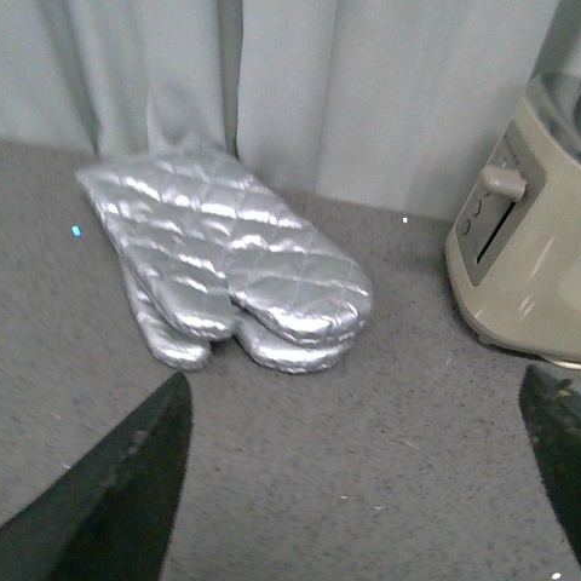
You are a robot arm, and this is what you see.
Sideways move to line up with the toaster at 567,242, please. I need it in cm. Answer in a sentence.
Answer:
Measured left/right from the fingertips, the toaster at 567,242 sits 16.7 cm to the right.
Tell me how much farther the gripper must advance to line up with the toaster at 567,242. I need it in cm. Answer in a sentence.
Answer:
Looking down the gripper's axis, the fingertips are behind the toaster at 567,242 by 21.6 cm.
